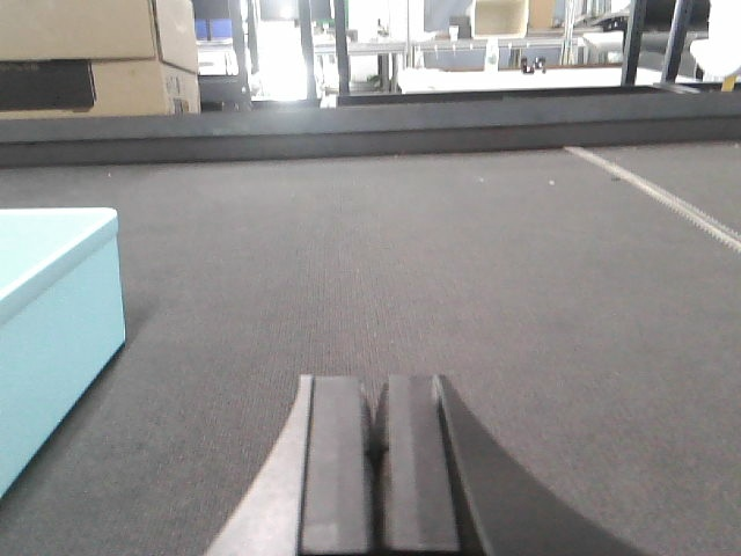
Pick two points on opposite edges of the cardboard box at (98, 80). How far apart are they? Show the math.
Physical size ≈ 8.7 cm
Edge pixels: (98, 61), (100, 116)
Size in pixels = √((100 - 98)² + (116 - 61)²) = 55 px
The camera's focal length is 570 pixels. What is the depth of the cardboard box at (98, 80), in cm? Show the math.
Distance from the camera = focal length · physical size / size in pixels = 570 · 8.7 / 55 = 90.2 cm
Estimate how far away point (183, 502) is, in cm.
27.8
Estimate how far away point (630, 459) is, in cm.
29.5
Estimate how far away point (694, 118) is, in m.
1.002
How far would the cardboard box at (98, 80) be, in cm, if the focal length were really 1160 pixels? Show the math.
Distance from the camera = focal length · physical size / size in pixels = 1160 · 8.7 / 55 = 183.5 cm
